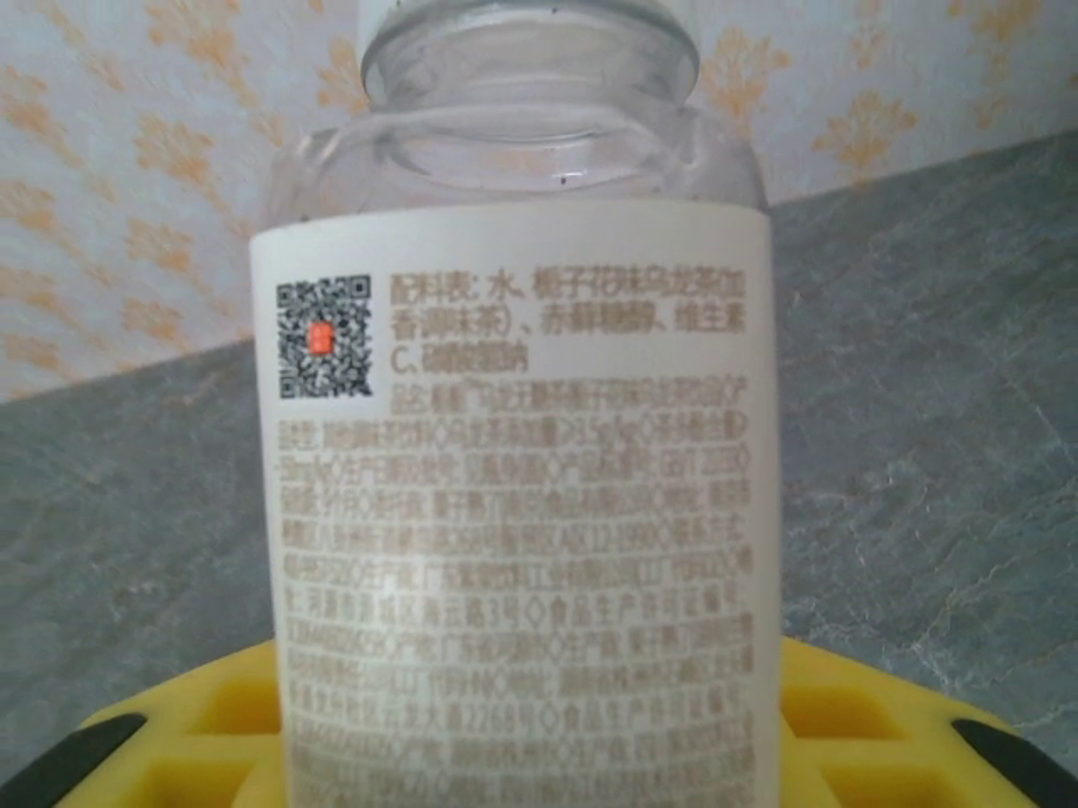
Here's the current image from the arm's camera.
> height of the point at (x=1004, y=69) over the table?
5.3 centimeters
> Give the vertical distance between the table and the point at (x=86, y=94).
20.8 centimeters
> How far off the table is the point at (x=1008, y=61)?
5.8 centimeters
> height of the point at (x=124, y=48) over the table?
22.2 centimeters
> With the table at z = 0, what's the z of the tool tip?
22.8 centimeters
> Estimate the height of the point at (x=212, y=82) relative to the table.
19.0 centimeters
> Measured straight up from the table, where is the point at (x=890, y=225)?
0.0 centimeters
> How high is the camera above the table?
31.9 centimeters
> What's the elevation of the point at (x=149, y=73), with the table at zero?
20.6 centimeters
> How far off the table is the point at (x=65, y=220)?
13.9 centimeters
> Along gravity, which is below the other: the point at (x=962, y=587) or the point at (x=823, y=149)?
The point at (x=962, y=587)
